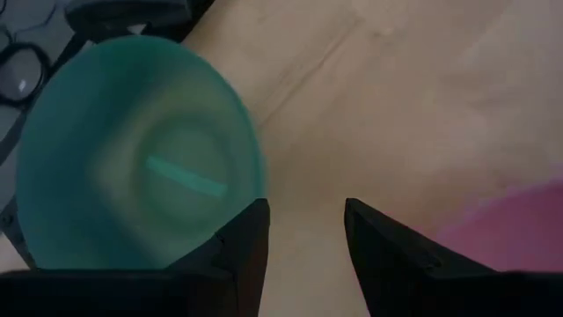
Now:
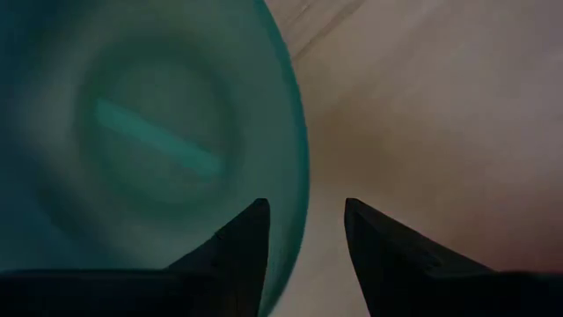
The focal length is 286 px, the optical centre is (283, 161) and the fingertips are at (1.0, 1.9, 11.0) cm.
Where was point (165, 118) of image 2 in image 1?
[191, 163]
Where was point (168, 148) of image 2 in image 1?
[192, 182]
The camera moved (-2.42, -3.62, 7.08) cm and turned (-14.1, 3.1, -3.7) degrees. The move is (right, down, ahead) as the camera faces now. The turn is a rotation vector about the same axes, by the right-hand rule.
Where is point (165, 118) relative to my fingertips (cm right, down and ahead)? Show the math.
Same point in image 1: (191, 163)
Lens distortion: small
With the camera's turn undone = (191, 163) rotated by (14.1, -3.1, 3.7) degrees = (173, 84)
Parallax in y = 84 - 118 = -34 px
Pixels from centre = 84 - 161 = -77 px
Depth = (focal length · move down - pixels from centre · move ahead) / parallax = (286 · (-3.62) - (-77) · 7.08) / (-34) = (-1035.32 - (-545.16)) / (-34) = -490.16 / (-34) = 14.4 cm
Right of the camera = (x - centre x) · depth / focal length = (165 - 283) · 14.4 / 286 = -5.9 cm
Down from the camera = (y - centre y) · depth / focal length = (118 - 161) · 14.4 / 286 = -2.2 cm
From the fingertips = (right, down, depth) - fingertips = (-5.9, -2.2, 14.4) - (1.0, 1.9, 11.0) = (-6.9, -4.1, 3.4) cm
Would the fingertips close on that exact spot? no
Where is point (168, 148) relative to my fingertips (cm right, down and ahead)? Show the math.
Same point in image 1: (192, 182)
Lens distortion: small
With the camera's turn undone = (192, 182) rotated by (14.1, -3.1, 3.7) degrees = (174, 104)
Parallax in y = 104 - 148 = -44 px
Pixels from centre = 104 - 161 = -57 px
Depth = (focal length · move down - pixels from centre · move ahead) / parallax = (286 · (-3.62) - (-57) · 7.08) / (-44) = (-1035.32 - (-403.56)) / (-44) = -631.76 / (-44) = 14.4 cm
Right of the camera = (x - centre x) · depth / focal length = (168 - 283) · 14.4 / 286 = -5.8 cm
Down from the camera = (y - centre y) · depth / focal length = (148 - 161) · 14.4 / 286 = -0.7 cm
From the fingertips = (right, down, depth) - fingertips = (-5.8, -0.7, 14.4) - (1.0, 1.9, 11.0) = (-6.8, -2.6, 3.4) cm
Would the fingertips close on that exact spot? no
